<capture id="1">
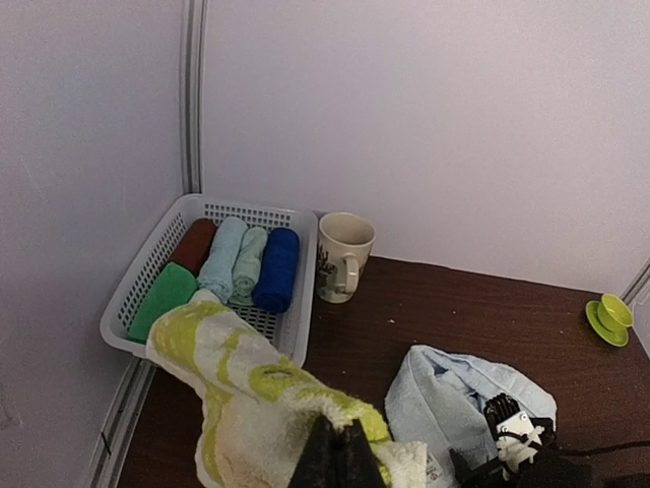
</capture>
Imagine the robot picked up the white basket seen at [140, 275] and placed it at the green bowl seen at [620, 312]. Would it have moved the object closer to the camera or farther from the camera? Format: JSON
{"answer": "farther"}

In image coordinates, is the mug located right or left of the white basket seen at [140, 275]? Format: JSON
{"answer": "right"}

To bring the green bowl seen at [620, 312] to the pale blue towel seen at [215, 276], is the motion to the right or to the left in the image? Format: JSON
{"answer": "left"}

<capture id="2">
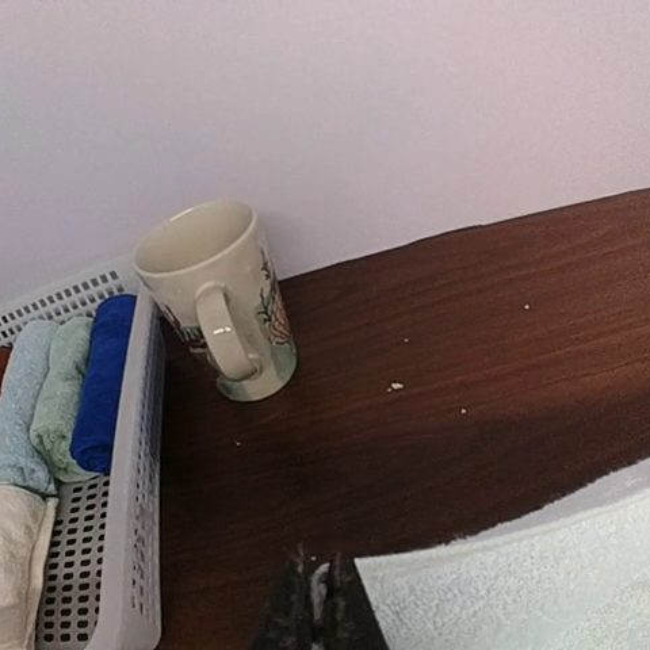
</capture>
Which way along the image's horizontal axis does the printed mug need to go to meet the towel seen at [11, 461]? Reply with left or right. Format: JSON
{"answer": "left"}

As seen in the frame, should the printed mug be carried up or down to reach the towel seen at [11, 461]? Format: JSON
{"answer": "down"}

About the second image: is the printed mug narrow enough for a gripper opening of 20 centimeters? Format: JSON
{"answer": true}

